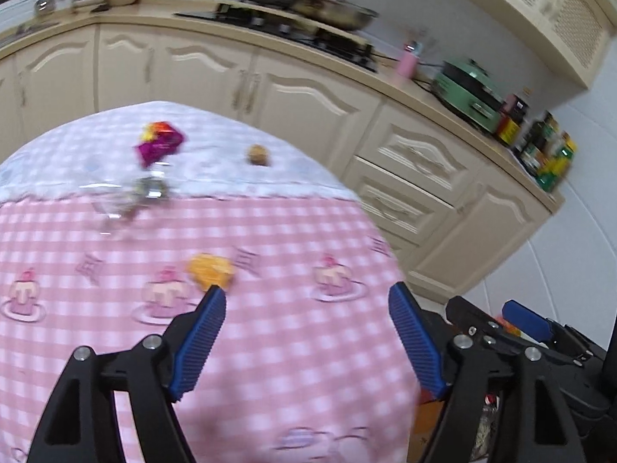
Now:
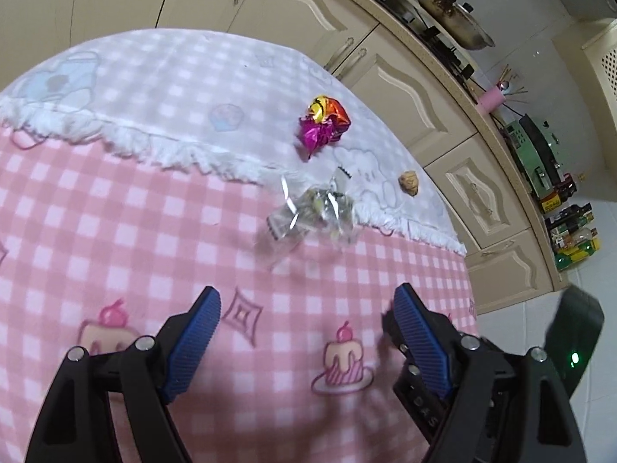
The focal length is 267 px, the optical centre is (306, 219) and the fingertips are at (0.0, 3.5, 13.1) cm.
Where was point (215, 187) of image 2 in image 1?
[82, 202]
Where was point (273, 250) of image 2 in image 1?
[113, 227]
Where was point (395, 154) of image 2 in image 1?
[247, 141]
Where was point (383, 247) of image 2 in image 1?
[217, 209]
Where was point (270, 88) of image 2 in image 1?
[128, 134]
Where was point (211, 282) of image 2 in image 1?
[73, 250]
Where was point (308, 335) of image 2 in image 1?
[133, 277]
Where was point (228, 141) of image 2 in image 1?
[94, 175]
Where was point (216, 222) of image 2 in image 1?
[80, 219]
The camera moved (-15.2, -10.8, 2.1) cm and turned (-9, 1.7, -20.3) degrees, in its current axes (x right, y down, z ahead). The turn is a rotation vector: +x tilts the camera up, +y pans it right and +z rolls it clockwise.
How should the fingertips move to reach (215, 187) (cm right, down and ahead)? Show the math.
Same point in image 1: (82, 202)
Lens distortion: too large to triangulate
Estimated depth: about 16.4 cm
Right of the camera: about -5.8 cm
Down from the camera: about -2.0 cm
From the fingertips = (right, down, depth) - fingertips = (-5.8, -2.0, 16.4) - (0.0, 3.5, 13.1) = (-5.8, -5.5, 3.3) cm
Between the fingers? no
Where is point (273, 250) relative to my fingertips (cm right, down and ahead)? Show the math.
Same point in image 1: (113, 227)
Lens distortion: too large to triangulate
Estimated depth: about 17.0 cm
Right of the camera = (x - centre x) * depth / focal length = (273 - 306) * 17.0 / 267 = -2.1 cm
Down from the camera = (y - centre y) * depth / focal length = (250 - 219) * 17.0 / 267 = 2.0 cm
From the fingertips = (right, down, depth) - fingertips = (-2.1, 2.0, 17.0) - (0.0, 3.5, 13.1) = (-2.1, -1.5, 3.9) cm
Between the fingers? no
